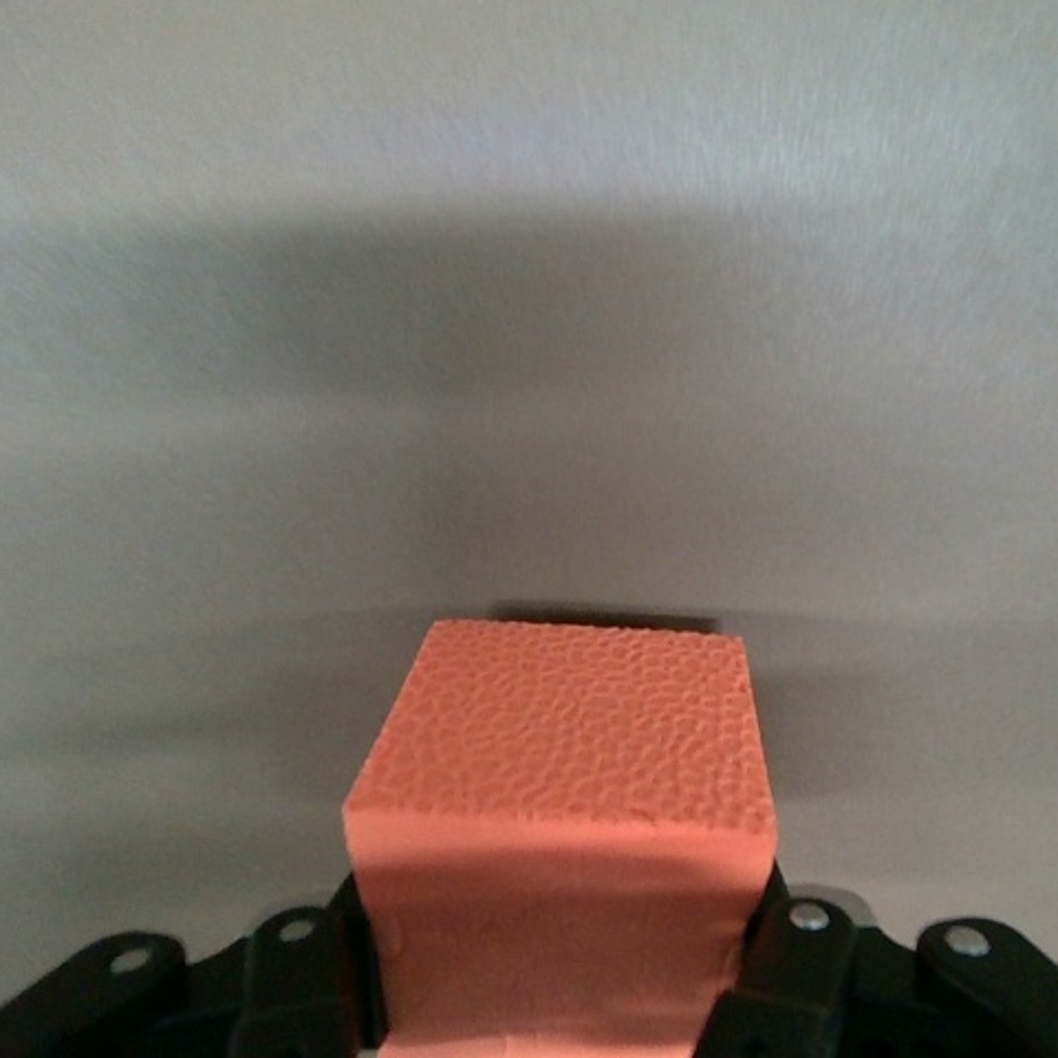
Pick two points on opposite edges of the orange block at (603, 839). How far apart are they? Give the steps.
Actual size ~ 5.8 cm
Endpoints: (347, 839), (774, 839)
Size in pixels = 774 - 347 = 427 px
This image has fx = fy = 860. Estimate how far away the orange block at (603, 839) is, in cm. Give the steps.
Distance from the camera = focal length * actual size / size in pixels = 860 * 5.8 / 427 = 11.7 cm
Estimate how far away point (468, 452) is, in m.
0.159
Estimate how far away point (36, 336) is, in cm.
15.4
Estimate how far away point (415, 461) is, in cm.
16.0
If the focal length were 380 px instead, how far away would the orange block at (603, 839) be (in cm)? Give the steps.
Distance from the camera = focal length * actual size / size in pixels = 380 * 5.8 / 427 = 5.2 cm
